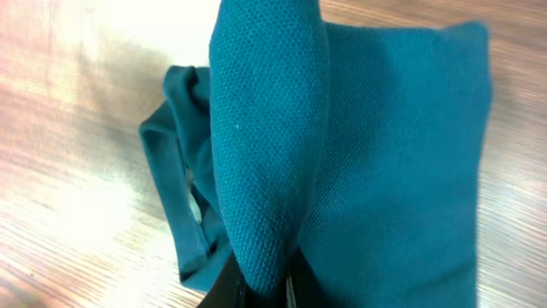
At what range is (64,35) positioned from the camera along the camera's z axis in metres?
0.268

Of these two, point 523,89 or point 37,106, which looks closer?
point 523,89

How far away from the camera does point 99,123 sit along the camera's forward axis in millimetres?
277

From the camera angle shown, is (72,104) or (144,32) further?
(72,104)

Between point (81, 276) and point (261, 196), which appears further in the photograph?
point (81, 276)

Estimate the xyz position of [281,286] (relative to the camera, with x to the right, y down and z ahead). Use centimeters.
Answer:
(0.3, 3.5, 7.4)

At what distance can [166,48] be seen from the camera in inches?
9.73

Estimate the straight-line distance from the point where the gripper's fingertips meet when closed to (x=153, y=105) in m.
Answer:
0.214

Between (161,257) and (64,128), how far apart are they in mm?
170

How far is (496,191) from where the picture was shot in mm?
209

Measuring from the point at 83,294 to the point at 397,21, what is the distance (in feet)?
1.414

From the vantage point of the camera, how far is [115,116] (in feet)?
0.892

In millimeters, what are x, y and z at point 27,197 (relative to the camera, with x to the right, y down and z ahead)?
(-281, 51, 318)

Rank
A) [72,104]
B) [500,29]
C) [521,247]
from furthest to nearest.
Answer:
[72,104], [521,247], [500,29]

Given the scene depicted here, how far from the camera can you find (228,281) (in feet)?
0.212

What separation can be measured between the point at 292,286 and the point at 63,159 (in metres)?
0.326

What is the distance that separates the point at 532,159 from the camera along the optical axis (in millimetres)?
200

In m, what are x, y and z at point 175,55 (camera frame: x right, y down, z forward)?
(-0.085, -0.087, 0.246)

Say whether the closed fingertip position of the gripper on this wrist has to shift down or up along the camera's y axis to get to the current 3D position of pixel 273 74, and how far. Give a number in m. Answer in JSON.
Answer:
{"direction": "up", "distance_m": 0.057}

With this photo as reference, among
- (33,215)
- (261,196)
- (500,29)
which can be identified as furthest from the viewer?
(33,215)

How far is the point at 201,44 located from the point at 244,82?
185 mm

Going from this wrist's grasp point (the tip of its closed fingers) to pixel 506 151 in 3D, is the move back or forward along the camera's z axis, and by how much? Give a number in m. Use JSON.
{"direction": "forward", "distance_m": 0.108}

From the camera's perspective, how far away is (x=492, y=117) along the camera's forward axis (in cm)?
20.0

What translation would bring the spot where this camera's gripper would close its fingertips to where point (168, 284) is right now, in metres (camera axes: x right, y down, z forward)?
(-0.109, 0.106, 0.200)

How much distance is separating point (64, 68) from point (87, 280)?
0.781 ft

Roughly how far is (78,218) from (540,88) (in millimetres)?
435

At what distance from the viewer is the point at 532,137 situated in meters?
0.197
